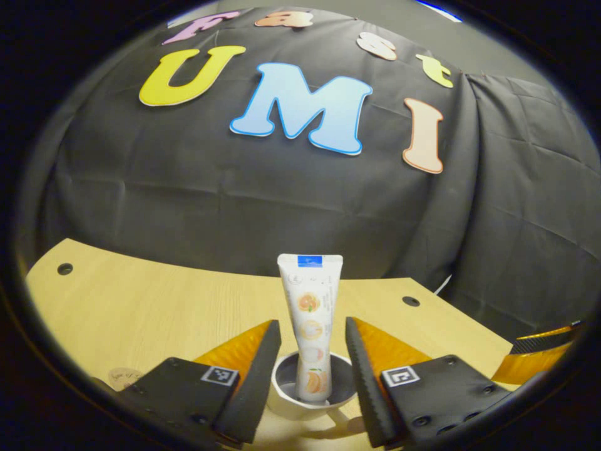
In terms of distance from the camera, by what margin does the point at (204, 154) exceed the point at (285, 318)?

Roughly 14.5cm

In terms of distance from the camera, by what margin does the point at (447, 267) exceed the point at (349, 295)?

Roughly 26.1cm

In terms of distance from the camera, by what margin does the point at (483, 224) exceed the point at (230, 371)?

Roughly 52.4cm

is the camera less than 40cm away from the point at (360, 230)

No

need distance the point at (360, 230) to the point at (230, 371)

Roughly 59.8cm

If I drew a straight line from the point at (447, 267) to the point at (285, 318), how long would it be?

Roughly 81.0cm

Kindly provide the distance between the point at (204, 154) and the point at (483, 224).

Roughly 106.7cm

